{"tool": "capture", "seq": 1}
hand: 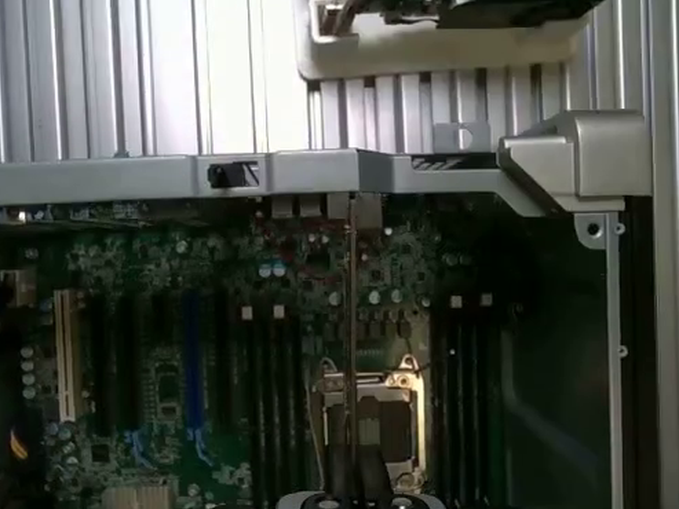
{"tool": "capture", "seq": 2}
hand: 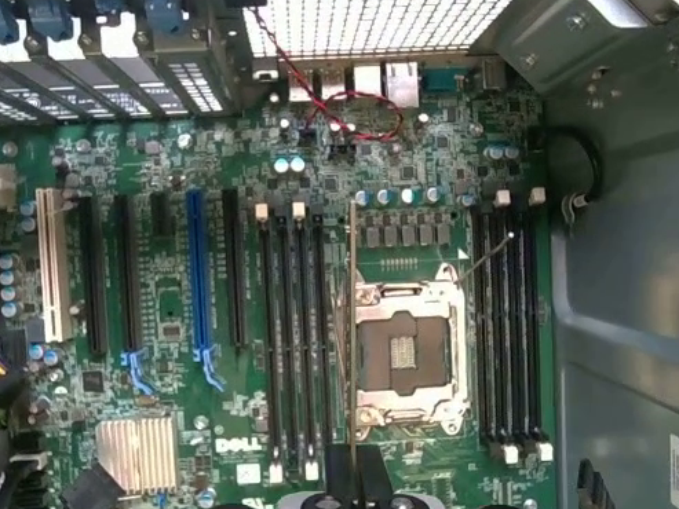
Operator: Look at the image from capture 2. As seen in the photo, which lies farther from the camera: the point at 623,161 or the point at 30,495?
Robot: The point at 30,495.
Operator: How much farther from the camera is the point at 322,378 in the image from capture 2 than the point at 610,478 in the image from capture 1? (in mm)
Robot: 92 millimetres.
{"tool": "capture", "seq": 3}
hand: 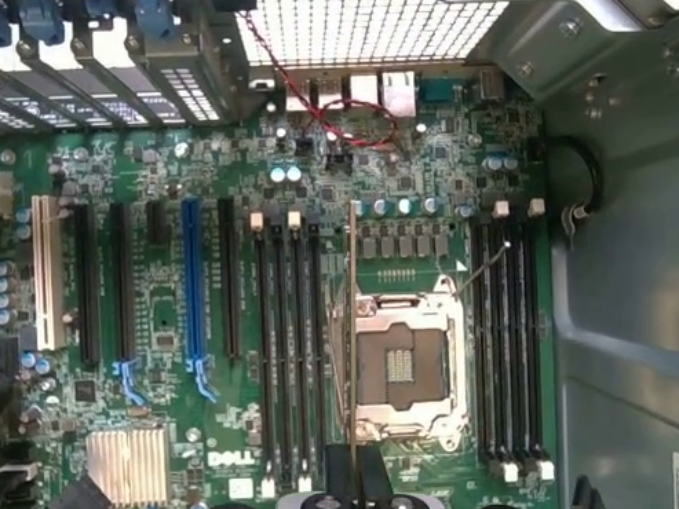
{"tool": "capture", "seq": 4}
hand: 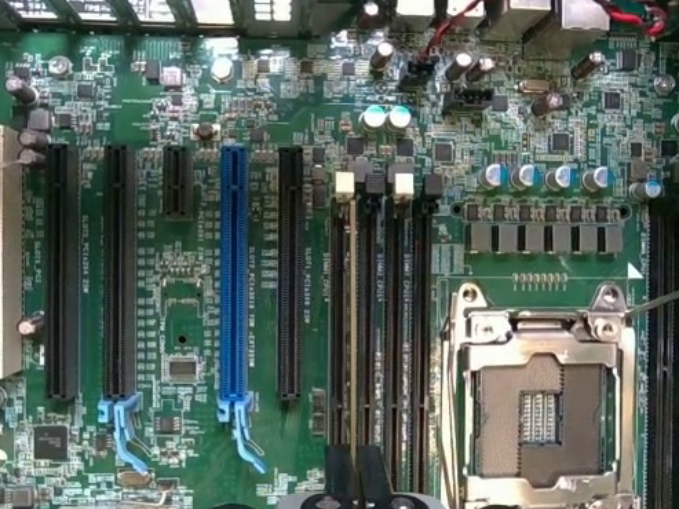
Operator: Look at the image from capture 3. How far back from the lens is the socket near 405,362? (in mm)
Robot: 319 millimetres.
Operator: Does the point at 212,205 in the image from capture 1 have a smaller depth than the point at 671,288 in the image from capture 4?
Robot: No.
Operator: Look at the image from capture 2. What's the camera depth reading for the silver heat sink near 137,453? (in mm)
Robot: 311 millimetres.
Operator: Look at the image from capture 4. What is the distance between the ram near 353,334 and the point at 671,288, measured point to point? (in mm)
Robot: 128 millimetres.
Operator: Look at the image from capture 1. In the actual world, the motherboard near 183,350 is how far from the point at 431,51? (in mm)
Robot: 270 millimetres.
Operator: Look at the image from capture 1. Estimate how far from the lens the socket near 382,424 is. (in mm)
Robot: 371 millimetres.
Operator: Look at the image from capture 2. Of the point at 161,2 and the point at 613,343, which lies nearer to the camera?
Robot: The point at 161,2.
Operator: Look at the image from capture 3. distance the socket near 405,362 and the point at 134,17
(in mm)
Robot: 225 millimetres.
